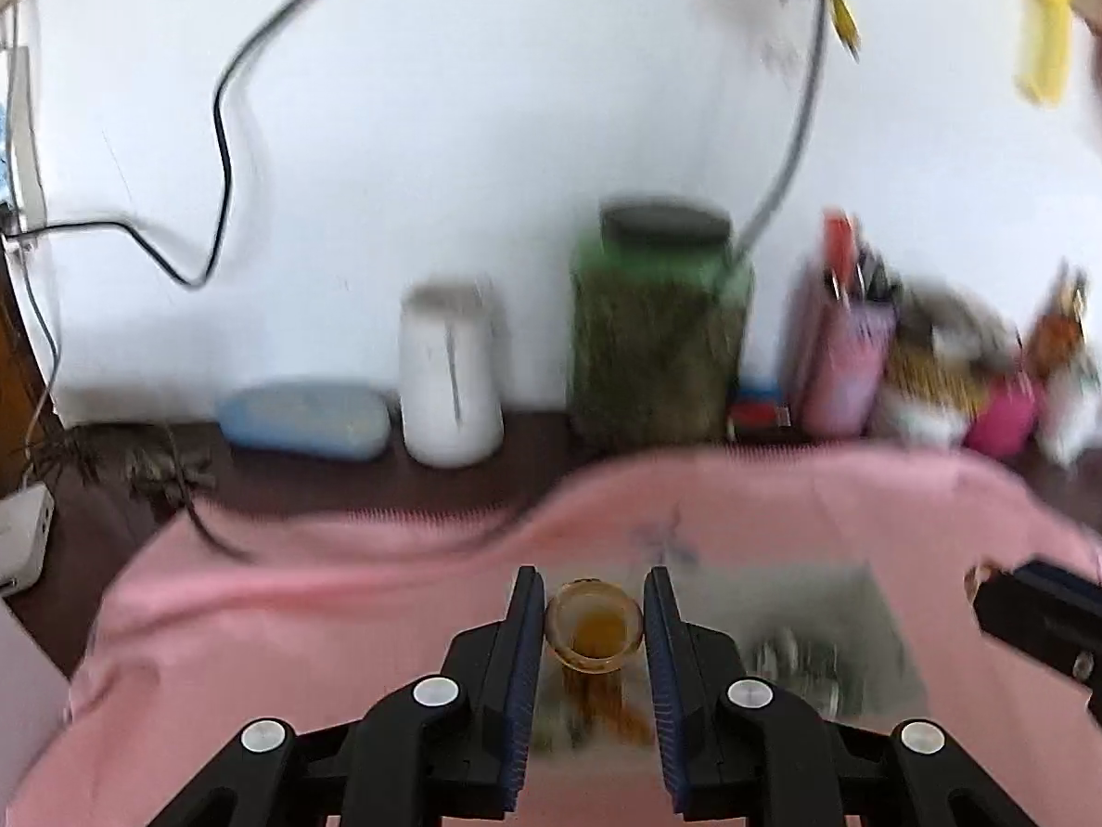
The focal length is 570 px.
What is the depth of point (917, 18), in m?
0.29
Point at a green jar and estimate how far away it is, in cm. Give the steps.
Pixel: (661, 293)
Edges: (573, 324), (744, 328)
Size in pixels = sqrt((744 - 573)**2 + (328 - 324)**2) = 171 px
Physical size ~ 11.1 cm
Distance from the camera = focal length * physical size / size in pixels = 570 * 11.1 / 171 = 37.0 cm
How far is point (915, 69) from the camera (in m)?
0.32
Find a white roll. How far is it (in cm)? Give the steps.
Pixel: (450, 394)
Edges: (440, 282), (456, 465)
Size in pixels = sqrt((456 - 440)**2 + (465 - 282)**2) = 184 px
Physical size ~ 12.8 cm
Distance from the camera = focal length * physical size / size in pixels = 570 * 12.8 / 184 = 39.7 cm
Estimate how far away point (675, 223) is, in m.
0.32
